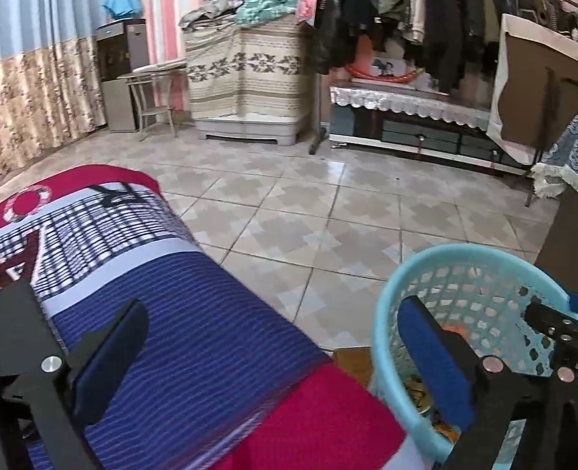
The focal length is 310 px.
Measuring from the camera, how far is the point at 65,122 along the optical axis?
1997 mm

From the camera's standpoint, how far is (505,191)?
149.2 centimetres

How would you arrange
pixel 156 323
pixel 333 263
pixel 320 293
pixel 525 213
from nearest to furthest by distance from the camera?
pixel 156 323
pixel 320 293
pixel 333 263
pixel 525 213

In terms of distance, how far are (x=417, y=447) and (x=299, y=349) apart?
11.2 cm

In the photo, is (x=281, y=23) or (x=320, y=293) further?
(x=281, y=23)

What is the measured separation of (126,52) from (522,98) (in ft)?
9.257

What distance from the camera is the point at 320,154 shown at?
1.806 metres

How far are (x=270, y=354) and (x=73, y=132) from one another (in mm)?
2874

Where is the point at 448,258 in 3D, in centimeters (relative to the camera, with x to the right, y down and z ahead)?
(17.2, 2.8, 30.0)

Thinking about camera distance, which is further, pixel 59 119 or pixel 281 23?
pixel 59 119

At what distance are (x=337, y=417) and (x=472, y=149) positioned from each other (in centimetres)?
196.6

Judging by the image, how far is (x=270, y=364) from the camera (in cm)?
19.5

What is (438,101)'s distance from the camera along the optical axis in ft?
5.121

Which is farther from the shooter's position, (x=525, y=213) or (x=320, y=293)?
(x=525, y=213)

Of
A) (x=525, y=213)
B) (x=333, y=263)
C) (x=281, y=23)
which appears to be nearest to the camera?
(x=333, y=263)

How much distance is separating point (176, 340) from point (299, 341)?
90 mm

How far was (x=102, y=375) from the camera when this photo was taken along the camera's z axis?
0.068m

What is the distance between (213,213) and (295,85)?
977 mm

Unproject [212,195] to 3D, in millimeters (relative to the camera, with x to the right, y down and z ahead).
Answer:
(-356, -180, 1381)

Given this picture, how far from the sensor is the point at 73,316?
204 mm

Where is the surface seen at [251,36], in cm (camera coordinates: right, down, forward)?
(-20.9, -116.1, 151.5)

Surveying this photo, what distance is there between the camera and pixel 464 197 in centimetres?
141.7

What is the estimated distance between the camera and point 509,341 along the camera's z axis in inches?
11.68
